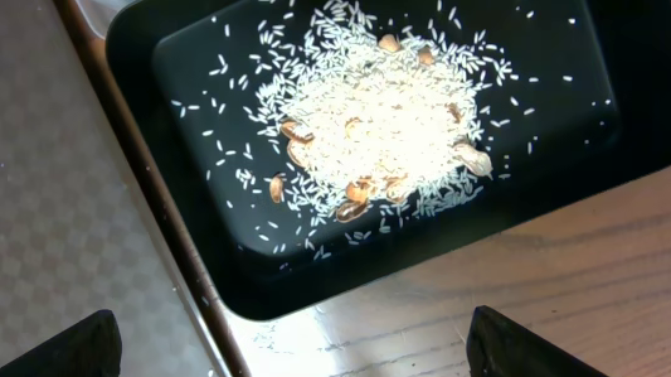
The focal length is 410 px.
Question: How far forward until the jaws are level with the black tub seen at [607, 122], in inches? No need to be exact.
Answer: Approximately 7 inches.

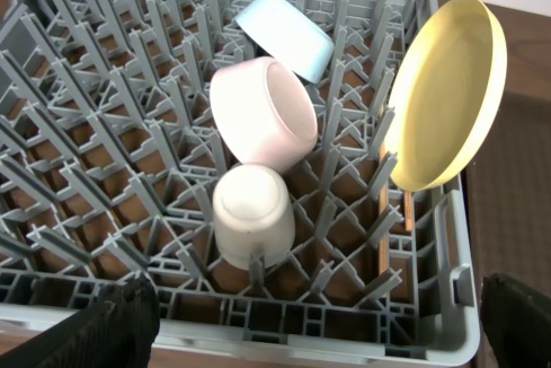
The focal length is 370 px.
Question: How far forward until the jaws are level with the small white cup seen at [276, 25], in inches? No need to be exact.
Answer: Approximately 13 inches.

